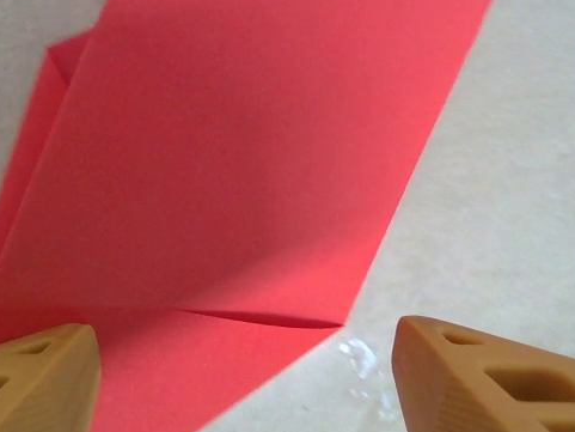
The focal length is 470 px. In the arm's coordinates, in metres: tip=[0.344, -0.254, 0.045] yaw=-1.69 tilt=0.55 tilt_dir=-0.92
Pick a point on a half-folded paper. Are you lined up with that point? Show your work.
Half-folded paper: pixel (243, 125)
Where the gripper would land: (211, 308)
Gap right in the image ~ 0.007 m
Gap up in the image ~ 0.043 m
Image right, in the arm's axes = (cos(yaw), sin(yaw)) = (cos(-1.69), sin(-1.69)) = (-0.119, -0.993)
Image up, in the arm's axes = (-sin(yaw), cos(yaw)) = (0.993, -0.119)
Move = gap right * image right + gap up * image up = 0.007 * (-0.119, -0.993) + 0.043 * (0.993, -0.119) = (0.042, -0.012) m
New position = tip + move = (0.344, -0.254) + (0.042, -0.012) = (0.386, -0.266) m
Length of the move = sqrt(0.042**2 + (-0.012)**2) = 0.044 m
Lined up (within 0.02 m)? 0.044 >= 0.02, so no
